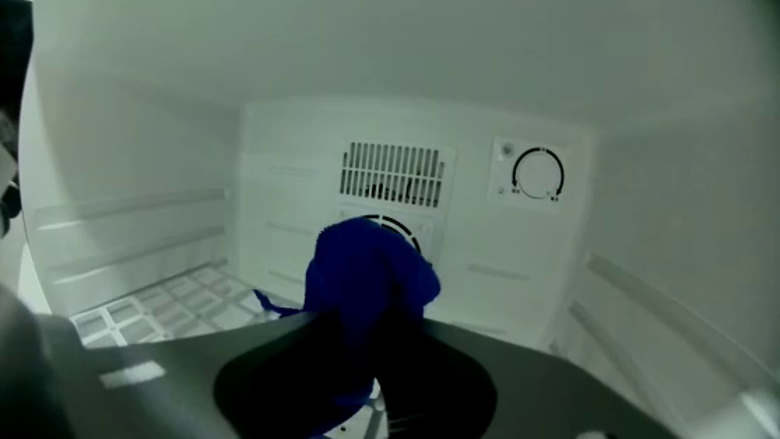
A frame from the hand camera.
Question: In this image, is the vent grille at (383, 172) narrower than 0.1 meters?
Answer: Yes

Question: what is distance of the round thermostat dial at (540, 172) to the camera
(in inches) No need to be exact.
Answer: 5

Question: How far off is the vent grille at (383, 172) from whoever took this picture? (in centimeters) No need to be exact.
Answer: 18

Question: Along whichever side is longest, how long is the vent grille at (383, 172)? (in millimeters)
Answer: 87

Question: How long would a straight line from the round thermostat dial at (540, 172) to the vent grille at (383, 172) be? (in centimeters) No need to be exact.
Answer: 13

